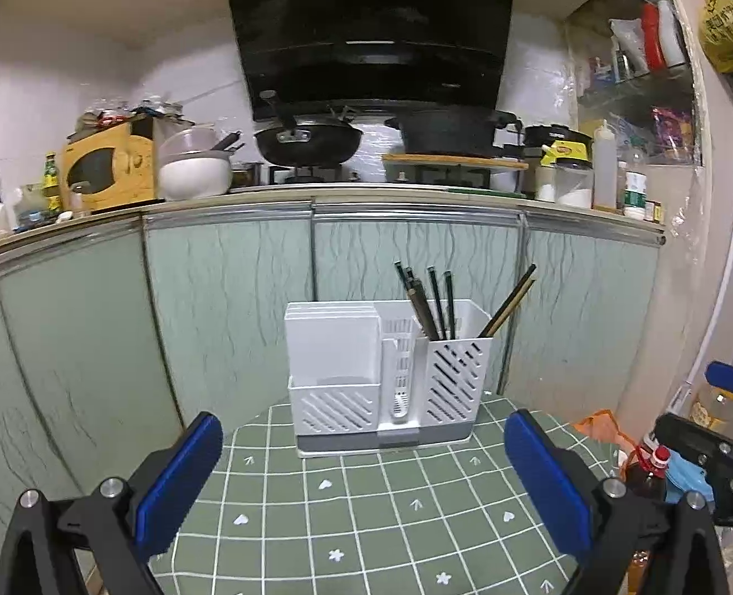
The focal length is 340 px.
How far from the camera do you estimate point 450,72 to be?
956 mm

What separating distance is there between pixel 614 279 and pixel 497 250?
332 millimetres

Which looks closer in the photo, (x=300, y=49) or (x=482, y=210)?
(x=482, y=210)

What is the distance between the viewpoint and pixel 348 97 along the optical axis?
1084 millimetres

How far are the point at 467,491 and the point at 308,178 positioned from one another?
966 millimetres

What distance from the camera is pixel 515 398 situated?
2.580ft

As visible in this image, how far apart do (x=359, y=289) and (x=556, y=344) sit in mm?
495

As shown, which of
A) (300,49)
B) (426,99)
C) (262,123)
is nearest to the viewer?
(300,49)

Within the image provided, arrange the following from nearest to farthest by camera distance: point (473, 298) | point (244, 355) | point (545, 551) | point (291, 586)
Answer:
point (291, 586)
point (545, 551)
point (473, 298)
point (244, 355)

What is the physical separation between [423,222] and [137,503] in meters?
0.692

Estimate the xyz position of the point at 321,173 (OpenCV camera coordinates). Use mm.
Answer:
(-141, -395, 1037)

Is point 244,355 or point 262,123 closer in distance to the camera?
point 244,355

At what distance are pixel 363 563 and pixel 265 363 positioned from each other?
2.039 feet

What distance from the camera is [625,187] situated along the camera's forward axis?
69.1cm

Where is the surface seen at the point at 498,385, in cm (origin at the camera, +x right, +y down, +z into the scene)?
(33.1, 21.5, 78.9)

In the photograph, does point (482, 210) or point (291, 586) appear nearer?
point (291, 586)

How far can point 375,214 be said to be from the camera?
696 millimetres

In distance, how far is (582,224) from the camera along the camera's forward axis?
65.4 centimetres

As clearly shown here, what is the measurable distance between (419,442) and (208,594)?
319mm

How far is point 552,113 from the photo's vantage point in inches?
42.31

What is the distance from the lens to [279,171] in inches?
39.46

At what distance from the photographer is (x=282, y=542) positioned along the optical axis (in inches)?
10.84

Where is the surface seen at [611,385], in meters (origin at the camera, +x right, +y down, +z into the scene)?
(0.703, 0.236, 0.771)
